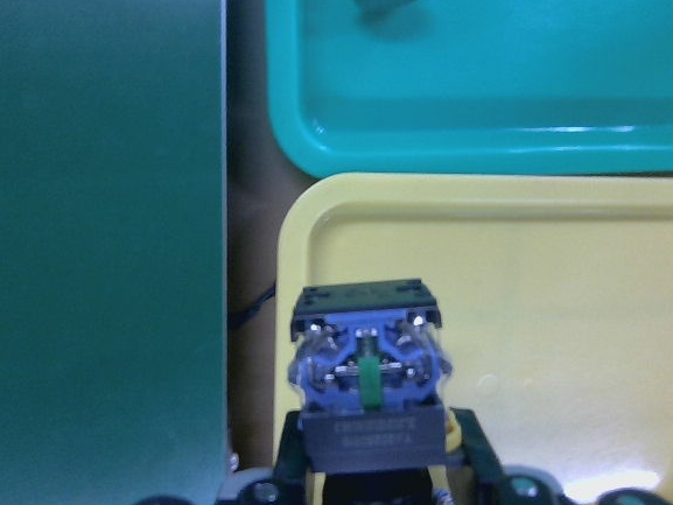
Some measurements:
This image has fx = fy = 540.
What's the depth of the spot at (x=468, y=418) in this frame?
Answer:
15.0 centimetres
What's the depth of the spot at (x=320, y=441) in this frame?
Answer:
13.0 centimetres
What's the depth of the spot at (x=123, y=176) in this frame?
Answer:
20.2 centimetres
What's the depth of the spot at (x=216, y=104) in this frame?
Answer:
20.3 centimetres
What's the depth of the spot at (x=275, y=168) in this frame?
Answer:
28.2 centimetres
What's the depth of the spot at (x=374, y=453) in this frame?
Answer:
13.0 centimetres
